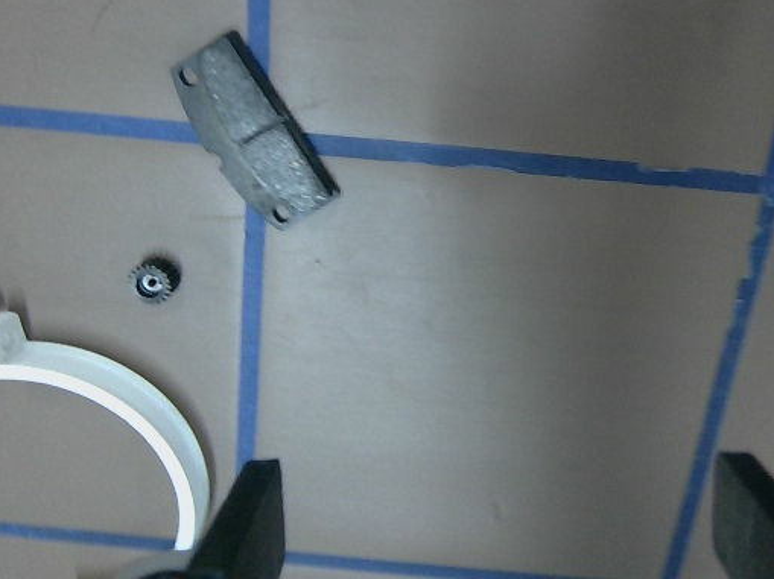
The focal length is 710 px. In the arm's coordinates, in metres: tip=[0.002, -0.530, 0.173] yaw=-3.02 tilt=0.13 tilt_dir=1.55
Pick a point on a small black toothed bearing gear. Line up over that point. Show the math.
Small black toothed bearing gear: at (155, 278)
Where the gripper would land: (473, 245)
Offset right in the image ~ -0.155 m
Offset up in the image ~ -0.012 m
Image right, in the arm's axes = (cos(yaw), sin(yaw)) = (cos(-3.02), sin(-3.02)) = (-0.993, -0.121)
Image up, in the arm's axes = (-sin(yaw), cos(yaw)) = (0.121, -0.993)
Move = offset right * image right + offset up * image up = -0.155 * (-0.993, -0.121) + (-0.012) * (0.121, -0.993) = (0.152, 0.031) m
Goal = tip + move = (0.002, -0.530) + (0.152, 0.031) = (0.154, -0.499) m
Distance to move = sqrt(0.152**2 + 0.031**2) = 0.155 m
Lined up before the move (within 0.02 m)? 0.155 >= 0.02, so no
